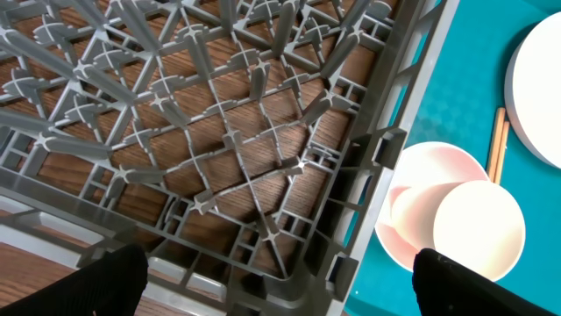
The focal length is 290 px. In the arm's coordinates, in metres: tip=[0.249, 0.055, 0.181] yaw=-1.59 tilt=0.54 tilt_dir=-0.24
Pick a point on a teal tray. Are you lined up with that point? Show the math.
Teal tray: at (493, 23)
Where the gripper would land: (255, 207)
Offset right in the image ≈ 0.269 m
Offset up in the image ≈ 0.207 m
Image right, in the arm's axes = (cos(yaw), sin(yaw)) = (cos(-1.59), sin(-1.59)) = (-0.019, -1.000)
Image up, in the arm's axes = (-sin(yaw), cos(yaw)) = (1.000, -0.019)
Move = offset right × image right + offset up × image up = 0.269 × (-0.019, -1.000) + 0.207 × (1.000, -0.019) = (0.202, -0.273) m
New position = tip + move = (0.249, 0.055) + (0.202, -0.273) = (0.451, -0.218) m
Length of the move = √(0.202² + (-0.273)²) = 0.340 m
Lined up (within 0.02 m)? 0.340 ≥ 0.02, so no
